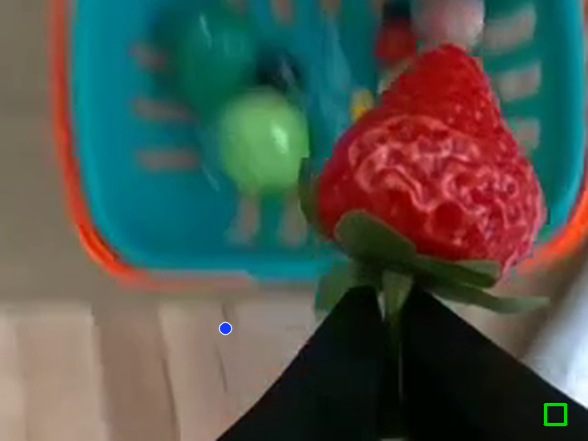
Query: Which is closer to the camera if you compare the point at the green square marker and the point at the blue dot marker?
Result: point at the green square marker
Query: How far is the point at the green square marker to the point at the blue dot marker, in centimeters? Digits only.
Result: 35.1
